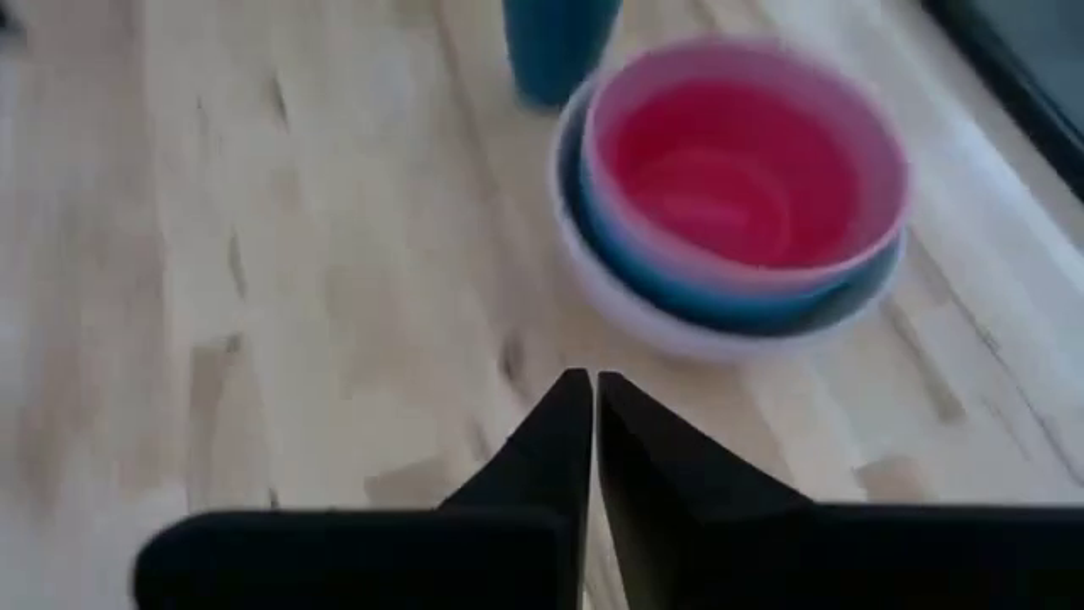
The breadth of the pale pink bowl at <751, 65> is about 149 mm.
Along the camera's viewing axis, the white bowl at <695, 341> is 252 mm out.
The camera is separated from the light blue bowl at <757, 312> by 243 mm.
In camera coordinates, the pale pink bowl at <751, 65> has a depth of 290 mm.
